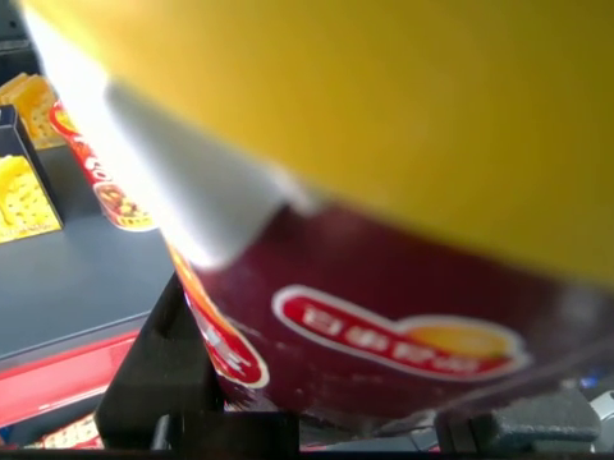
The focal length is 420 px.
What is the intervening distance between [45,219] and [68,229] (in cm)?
2.0

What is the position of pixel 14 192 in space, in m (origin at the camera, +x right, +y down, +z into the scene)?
(-0.214, -0.028, 0.295)

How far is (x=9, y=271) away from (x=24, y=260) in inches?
0.53

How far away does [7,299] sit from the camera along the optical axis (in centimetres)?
28.4

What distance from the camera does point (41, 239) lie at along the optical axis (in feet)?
1.06

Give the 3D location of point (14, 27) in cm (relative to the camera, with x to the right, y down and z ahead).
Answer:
(-26.2, -18.2, 36.2)

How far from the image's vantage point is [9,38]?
0.36 meters

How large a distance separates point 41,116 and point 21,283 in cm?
17.5

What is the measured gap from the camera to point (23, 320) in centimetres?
27.5

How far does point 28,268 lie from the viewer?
0.30 metres

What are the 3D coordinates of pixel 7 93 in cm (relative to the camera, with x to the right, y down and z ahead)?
(-26.5, -12.1, 35.6)

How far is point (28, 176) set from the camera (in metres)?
0.29

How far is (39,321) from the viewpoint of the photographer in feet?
0.91

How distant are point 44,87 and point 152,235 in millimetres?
176

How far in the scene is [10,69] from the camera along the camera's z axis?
0.35 metres

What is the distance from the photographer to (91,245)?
326 mm
